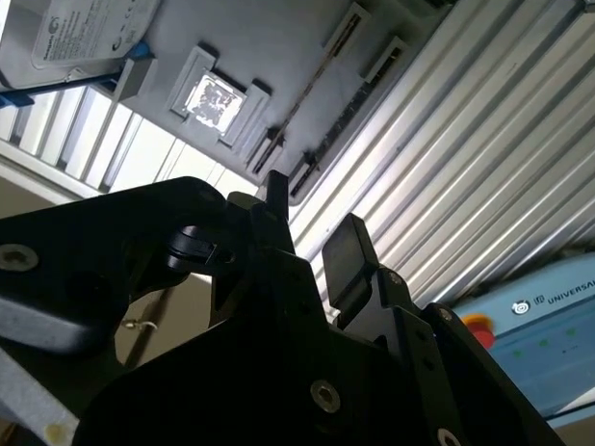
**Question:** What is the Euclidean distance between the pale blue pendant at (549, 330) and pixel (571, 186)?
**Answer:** Approximately 14.9 cm.

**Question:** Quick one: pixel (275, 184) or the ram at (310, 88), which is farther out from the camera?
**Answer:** The ram at (310, 88).

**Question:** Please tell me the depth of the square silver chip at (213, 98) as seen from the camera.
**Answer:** Approximately 28.9 cm.

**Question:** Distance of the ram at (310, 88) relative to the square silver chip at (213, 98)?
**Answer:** Approximately 7.5 cm.

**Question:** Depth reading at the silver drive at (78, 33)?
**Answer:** Approximately 19.7 cm.

